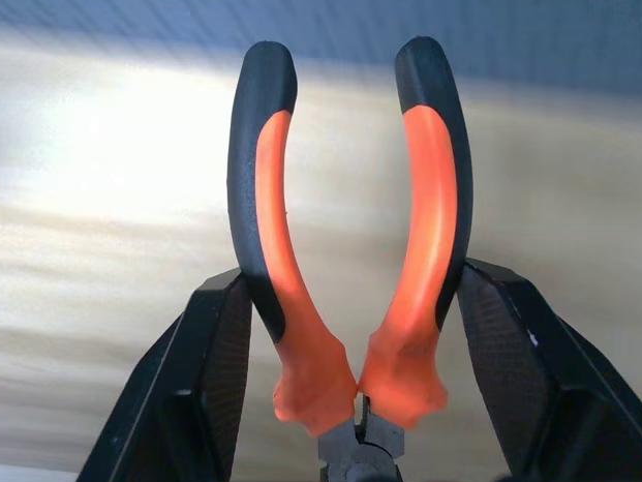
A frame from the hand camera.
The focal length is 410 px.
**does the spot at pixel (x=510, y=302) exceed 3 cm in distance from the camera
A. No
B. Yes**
B. Yes

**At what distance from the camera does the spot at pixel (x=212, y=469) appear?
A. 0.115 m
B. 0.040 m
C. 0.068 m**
C. 0.068 m

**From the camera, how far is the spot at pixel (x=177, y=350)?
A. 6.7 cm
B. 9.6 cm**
A. 6.7 cm

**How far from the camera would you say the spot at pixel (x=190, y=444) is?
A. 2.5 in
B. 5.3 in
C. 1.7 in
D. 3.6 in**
A. 2.5 in

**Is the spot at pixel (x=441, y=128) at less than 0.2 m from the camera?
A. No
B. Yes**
B. Yes

